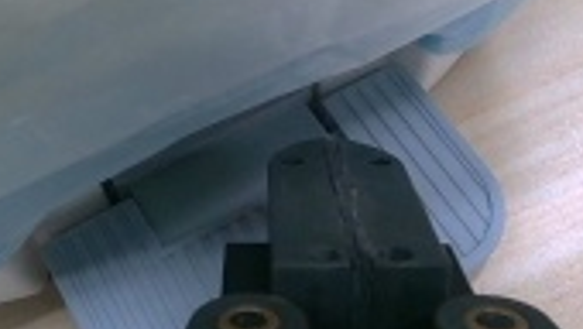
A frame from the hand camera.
What's the range from the camera to point (570, 73)? In millimetres, please. Number only.
153
Need depth of point (413, 80) from the camera. In millimetres, please. Number only.
136
Tell me how far into the scene point (228, 135) sits, measured from the camera. In millimetres, please. Number only.
128
